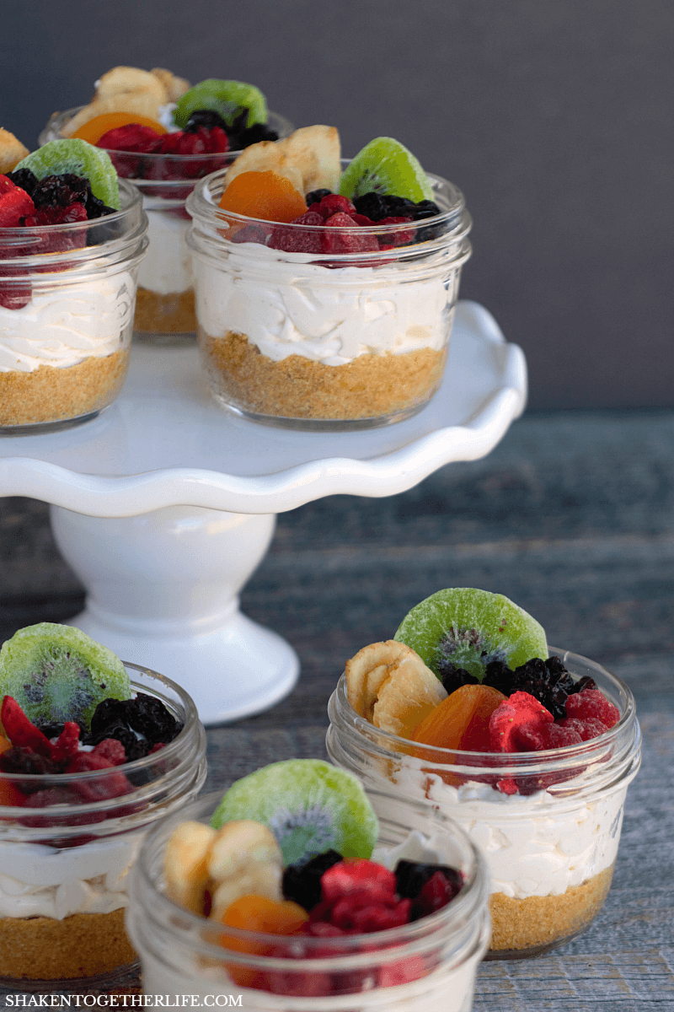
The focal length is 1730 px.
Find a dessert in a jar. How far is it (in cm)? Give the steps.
Location: (500, 752)
Edge pixels: (406, 618), (601, 907)
Apparent span = sqrt((601 - 406)^2 + (907 - 618)^2) = 349 px
True span ≈ 9.2 cm
Distance = focal length * true span / apparent span = 1730 * 9.2 / 349 = 45.6 cm
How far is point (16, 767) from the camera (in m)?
0.43
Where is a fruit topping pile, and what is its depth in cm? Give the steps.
Location: (305, 882)
Edge pixels: (173, 831), (432, 912)
Apparent span = sqrt((432 - 173)^2 + (912 - 831)^2) = 271 px
True span ≈ 6.1 cm
Distance = focal length * true span / apparent span = 1730 * 6.1 / 271 = 38.9 cm
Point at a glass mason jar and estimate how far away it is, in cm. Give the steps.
Location: (521, 823)
Edge pixels: (329, 707), (612, 862)
Apparent span = sqrt((612 - 329)^2 + (862 - 707)^2) = 323 px
True span ≈ 8.4 cm
Distance = focal length * true span / apparent span = 1730 * 8.4 / 323 = 45.0 cm
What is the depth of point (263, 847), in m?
0.39
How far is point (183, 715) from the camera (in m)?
0.47
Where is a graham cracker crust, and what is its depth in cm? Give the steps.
Location: (318, 380)
Edge pixels: (209, 374), (435, 386)
Apparent span = sqrt((435 - 209)^2 + (386 - 374)^2) = 226 px
True span ≈ 6.6 cm
Distance = focal length * true span / apparent span = 1730 * 6.6 / 226 = 50.5 cm
